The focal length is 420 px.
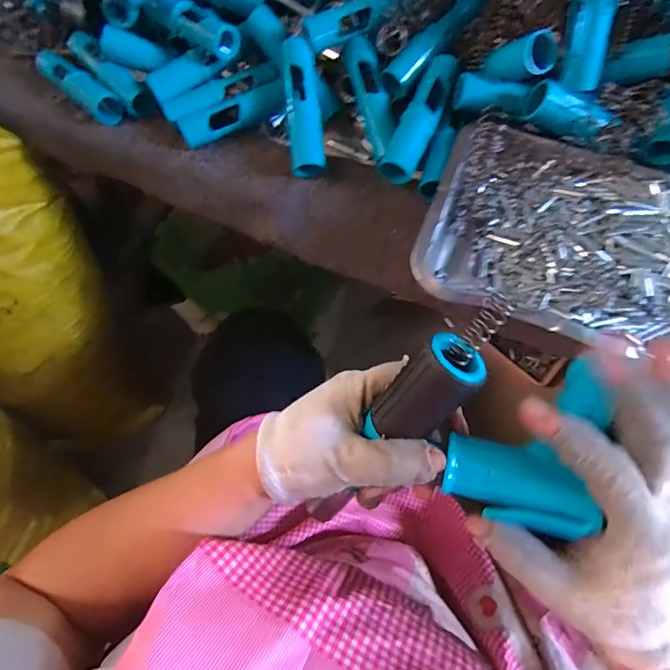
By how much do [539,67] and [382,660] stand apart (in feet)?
1.43

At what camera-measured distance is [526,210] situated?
0.36 metres

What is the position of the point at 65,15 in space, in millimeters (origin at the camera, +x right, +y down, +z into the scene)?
(-317, -376, 491)

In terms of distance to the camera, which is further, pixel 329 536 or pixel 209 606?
pixel 329 536

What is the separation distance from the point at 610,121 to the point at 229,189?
33.9 cm

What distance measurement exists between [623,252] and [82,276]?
2.283 feet

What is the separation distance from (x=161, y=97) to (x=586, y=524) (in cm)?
48.8

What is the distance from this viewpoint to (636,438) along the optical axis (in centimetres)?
19.4

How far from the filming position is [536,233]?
1.150 ft

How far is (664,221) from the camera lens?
0.33 meters

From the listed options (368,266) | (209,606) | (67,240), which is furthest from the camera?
(67,240)

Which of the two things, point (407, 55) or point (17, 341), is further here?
point (17, 341)

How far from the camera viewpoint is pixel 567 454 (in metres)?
0.19

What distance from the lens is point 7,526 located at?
0.60m

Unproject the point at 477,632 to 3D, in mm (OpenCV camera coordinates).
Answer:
(134, 279, 391)

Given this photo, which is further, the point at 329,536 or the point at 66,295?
the point at 66,295

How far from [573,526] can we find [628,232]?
0.25m

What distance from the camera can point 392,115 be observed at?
0.39 m

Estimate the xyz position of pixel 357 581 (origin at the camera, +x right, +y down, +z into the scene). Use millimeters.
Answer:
(15, 163, 275)

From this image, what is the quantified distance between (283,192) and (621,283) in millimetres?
296

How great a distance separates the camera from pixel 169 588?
0.22 m

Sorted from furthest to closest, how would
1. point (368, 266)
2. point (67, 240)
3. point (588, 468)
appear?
point (67, 240), point (368, 266), point (588, 468)

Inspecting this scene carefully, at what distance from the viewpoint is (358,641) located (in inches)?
9.17
